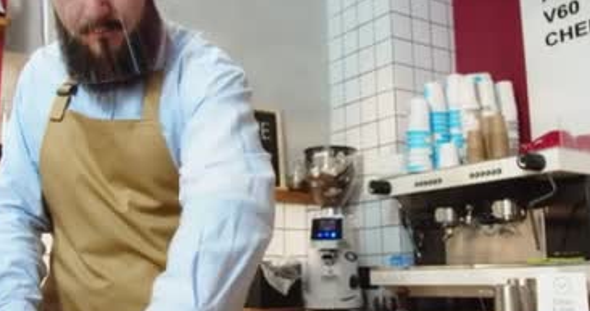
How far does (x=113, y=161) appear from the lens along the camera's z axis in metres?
1.05

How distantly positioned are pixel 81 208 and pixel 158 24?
0.30 meters

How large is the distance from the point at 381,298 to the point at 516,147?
796 millimetres

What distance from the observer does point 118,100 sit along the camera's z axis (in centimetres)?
109

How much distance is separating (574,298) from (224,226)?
1.25 metres

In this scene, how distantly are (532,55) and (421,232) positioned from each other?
0.87m

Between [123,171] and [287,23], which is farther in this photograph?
[287,23]

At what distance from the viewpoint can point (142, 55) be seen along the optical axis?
3.35ft

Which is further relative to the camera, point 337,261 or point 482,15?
point 482,15

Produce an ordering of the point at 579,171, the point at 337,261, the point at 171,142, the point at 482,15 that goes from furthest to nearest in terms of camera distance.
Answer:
the point at 482,15, the point at 337,261, the point at 579,171, the point at 171,142

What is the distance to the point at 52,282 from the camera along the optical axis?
1.14 meters

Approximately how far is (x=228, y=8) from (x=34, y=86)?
2044 mm

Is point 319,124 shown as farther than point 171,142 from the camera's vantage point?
Yes

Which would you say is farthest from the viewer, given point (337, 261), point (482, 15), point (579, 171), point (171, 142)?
point (482, 15)

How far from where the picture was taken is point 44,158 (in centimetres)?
111

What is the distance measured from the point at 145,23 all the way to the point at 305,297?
186cm

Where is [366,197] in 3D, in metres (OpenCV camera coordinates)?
(0.31, 0.18, 3.02)

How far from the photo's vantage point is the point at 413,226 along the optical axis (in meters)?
2.75

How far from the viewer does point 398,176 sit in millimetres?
2635

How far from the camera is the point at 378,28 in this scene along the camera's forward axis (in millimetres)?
3114

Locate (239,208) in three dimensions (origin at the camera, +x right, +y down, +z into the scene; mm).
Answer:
(-64, 61, 827)

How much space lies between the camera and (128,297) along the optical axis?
104cm

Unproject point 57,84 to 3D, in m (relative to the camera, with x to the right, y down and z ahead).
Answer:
(-0.38, -0.11, 1.14)
